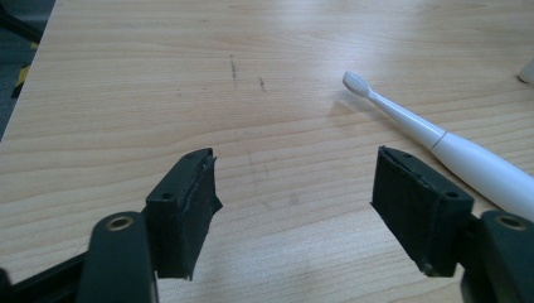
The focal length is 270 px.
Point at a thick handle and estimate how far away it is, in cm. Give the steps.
Pixel: (503, 183)
Edges: (478, 191), (499, 157)
Apparent size = √((499 − 478)² + (191 − 157)²) = 40 px
Real size ≈ 2.4 cm
Distance from the camera = focal length × real size ÷ apparent size = 270 × 2.4 ÷ 40 = 16.2 cm
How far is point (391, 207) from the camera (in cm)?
9.2
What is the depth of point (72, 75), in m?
0.20
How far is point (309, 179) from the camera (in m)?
0.17
